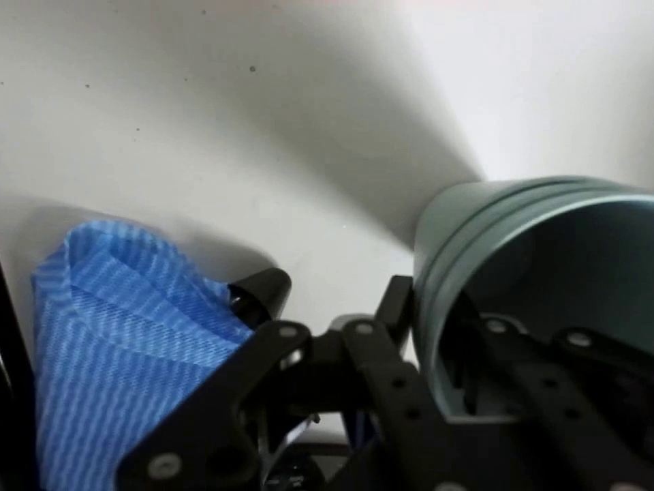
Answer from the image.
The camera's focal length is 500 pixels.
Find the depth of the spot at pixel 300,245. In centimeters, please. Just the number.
27.3
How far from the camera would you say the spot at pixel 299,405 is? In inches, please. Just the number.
4.1
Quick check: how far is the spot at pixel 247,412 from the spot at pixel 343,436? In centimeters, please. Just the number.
3.5
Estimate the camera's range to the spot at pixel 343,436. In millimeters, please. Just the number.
123
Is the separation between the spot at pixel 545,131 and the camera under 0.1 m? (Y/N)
N.
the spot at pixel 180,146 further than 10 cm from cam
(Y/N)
Y.
